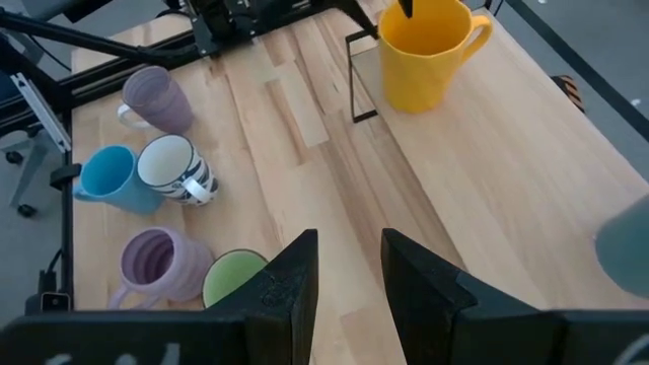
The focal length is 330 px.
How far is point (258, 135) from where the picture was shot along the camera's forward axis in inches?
23.31

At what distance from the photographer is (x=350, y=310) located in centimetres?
44.6

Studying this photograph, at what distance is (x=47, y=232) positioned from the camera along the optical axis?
5.096ft

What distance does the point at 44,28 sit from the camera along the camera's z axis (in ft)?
1.820

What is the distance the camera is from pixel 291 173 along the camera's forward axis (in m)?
0.548

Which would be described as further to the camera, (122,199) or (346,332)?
(122,199)

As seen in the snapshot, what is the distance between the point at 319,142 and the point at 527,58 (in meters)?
0.316

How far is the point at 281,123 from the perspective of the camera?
0.595 m

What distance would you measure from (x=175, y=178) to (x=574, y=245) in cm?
46.1

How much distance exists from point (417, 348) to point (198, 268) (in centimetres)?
42.3

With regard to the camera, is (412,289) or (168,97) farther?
(168,97)

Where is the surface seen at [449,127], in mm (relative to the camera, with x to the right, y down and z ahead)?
(146, -66, 375)

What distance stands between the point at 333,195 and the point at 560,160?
29.7 centimetres

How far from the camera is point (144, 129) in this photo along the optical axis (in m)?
0.637

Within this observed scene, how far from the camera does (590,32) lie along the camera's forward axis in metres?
1.657

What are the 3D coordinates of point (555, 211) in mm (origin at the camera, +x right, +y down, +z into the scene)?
(228, 26, 318)

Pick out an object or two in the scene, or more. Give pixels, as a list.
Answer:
- orange mug (424,56)

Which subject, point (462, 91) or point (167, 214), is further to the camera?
point (167, 214)
